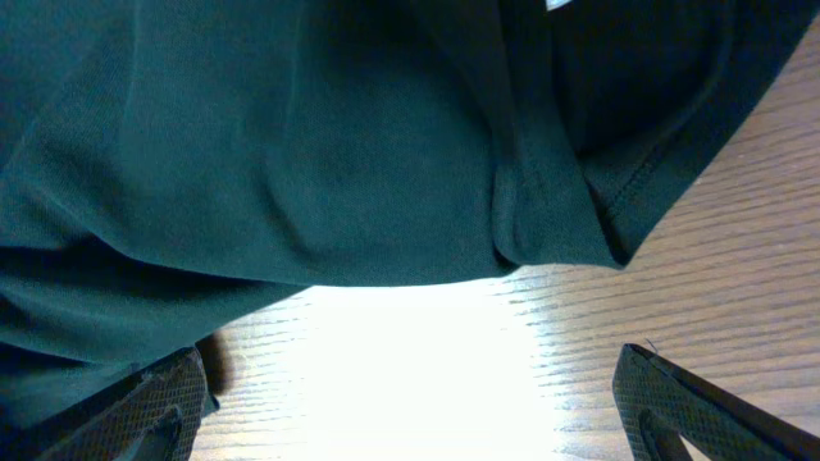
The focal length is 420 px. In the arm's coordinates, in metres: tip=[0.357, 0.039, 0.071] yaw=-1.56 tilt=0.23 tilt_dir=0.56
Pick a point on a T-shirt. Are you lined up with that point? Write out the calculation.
T-shirt: pixel (263, 149)
Spot straight below the gripper: (429, 272)
Offset right in the picture ≈ -0.066 m
Offset up in the picture ≈ 0.048 m
Picture right, in the arm's axes = (cos(yaw), sin(yaw)) = (cos(-1.56), sin(-1.56)) = (0.011, -1.000)
Picture up, in the arm's axes = (-sin(yaw), cos(yaw)) = (1.000, 0.011)
Move = offset right × picture right + offset up × picture up = -0.066 × (0.011, -1.000) + 0.048 × (1.000, 0.011) = (0.047, 0.067) m
New position = tip + move = (0.357, 0.039) + (0.047, 0.067) = (0.404, 0.106) m
Length of the move = √(0.047² + 0.067²) = 0.082 m
Lined up (within 0.02 m)? 0.082 ≥ 0.02, so no
